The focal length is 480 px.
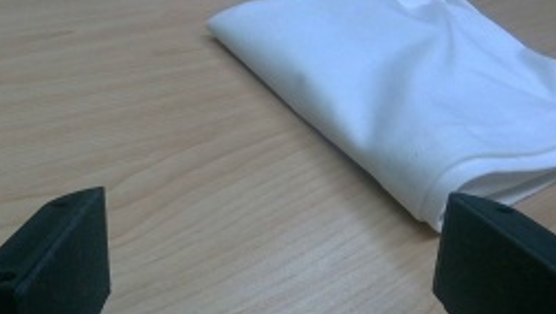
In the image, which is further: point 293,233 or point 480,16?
point 480,16

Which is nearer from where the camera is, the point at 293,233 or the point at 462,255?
the point at 462,255

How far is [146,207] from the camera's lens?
0.178m

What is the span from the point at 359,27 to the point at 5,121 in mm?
187

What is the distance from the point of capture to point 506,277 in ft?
0.263

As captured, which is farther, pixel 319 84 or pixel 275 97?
pixel 275 97

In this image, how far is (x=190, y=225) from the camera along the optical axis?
17.4 centimetres

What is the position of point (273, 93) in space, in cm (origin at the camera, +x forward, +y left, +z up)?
(26.0, 0.3, 3.4)

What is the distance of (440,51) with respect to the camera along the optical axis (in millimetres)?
241

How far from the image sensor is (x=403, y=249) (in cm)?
17.7

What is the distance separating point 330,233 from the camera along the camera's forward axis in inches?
7.06

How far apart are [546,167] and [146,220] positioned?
0.495 feet

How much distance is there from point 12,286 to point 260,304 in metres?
0.100

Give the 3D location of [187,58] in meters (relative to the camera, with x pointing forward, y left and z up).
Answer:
(0.284, 0.054, 0.059)

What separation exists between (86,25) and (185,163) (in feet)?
0.540

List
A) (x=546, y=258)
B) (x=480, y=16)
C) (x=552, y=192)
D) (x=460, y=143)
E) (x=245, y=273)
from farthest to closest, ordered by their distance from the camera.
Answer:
(x=480, y=16)
(x=552, y=192)
(x=460, y=143)
(x=245, y=273)
(x=546, y=258)

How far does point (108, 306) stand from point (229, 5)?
0.899ft

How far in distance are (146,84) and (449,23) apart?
0.175 metres

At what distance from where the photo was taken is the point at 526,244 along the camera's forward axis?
7.8 cm

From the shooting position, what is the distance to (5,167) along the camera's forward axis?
18.6 cm

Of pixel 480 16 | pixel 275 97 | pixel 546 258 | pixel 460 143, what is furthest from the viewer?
pixel 480 16

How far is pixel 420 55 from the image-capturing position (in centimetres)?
23.4

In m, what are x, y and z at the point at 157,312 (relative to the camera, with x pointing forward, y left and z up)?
(0.142, 0.037, -0.048)
